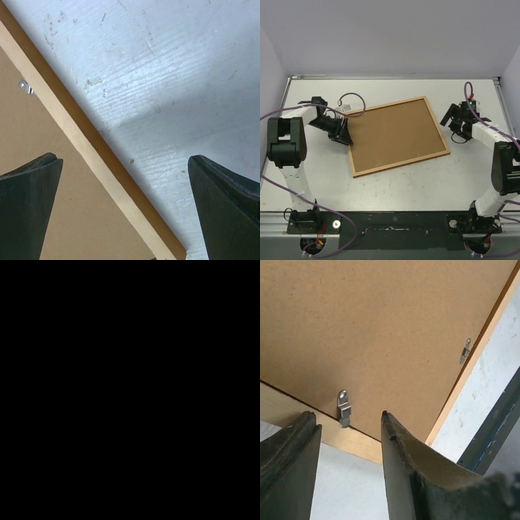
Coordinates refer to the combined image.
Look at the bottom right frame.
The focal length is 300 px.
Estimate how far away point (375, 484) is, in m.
0.263
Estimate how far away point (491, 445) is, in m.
0.467
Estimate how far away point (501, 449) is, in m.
0.534
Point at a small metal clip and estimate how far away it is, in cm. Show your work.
Location: (343, 407)
Endpoints: (343, 390), (343, 428)
Size in pixels = 428 - 390 = 38 px
Actual size ≈ 2.3 cm
Depth = focal length · actual size / size in pixels = 300 · 2.3 / 38 = 18.2 cm
